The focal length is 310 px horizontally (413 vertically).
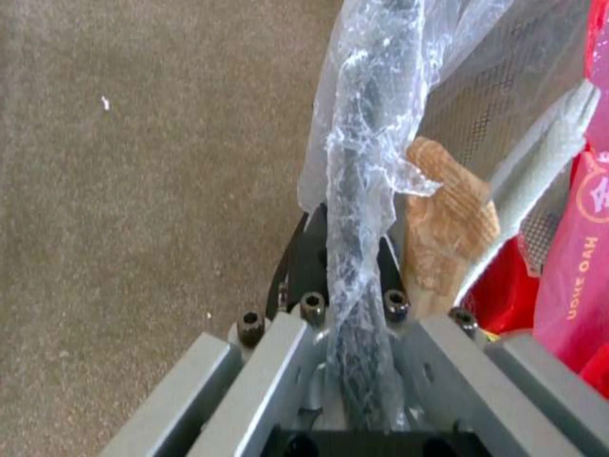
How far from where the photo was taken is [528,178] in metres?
0.15

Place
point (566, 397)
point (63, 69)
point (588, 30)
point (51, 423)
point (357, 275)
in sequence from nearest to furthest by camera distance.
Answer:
point (566, 397) → point (357, 275) → point (588, 30) → point (51, 423) → point (63, 69)

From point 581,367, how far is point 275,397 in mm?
222

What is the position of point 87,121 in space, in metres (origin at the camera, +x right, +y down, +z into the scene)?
(-0.254, -0.096, 0.357)

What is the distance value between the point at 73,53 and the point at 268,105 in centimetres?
24.8

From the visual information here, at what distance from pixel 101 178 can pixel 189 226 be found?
10.4cm

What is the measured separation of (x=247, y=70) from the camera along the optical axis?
0.46 m

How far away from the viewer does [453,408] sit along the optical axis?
0.07 meters

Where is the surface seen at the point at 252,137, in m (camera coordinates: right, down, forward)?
(-0.070, -0.095, 0.420)

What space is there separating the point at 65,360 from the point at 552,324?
390 millimetres

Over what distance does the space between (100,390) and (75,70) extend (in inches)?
11.42

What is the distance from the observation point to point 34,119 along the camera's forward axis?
34.0 cm

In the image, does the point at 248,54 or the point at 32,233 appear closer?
the point at 32,233

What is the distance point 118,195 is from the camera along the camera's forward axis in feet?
1.11

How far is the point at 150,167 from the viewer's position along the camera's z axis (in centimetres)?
36.2

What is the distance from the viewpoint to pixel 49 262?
0.980 ft

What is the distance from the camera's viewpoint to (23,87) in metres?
0.35

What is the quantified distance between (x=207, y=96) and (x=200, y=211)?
0.13 m

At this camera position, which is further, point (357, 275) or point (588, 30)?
point (588, 30)

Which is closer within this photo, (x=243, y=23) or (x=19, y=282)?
(x=19, y=282)

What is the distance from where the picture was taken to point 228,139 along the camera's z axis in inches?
16.03

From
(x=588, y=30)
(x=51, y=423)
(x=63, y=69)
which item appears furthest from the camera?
(x=63, y=69)

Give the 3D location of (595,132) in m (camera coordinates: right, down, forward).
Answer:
(0.172, -0.043, 0.179)
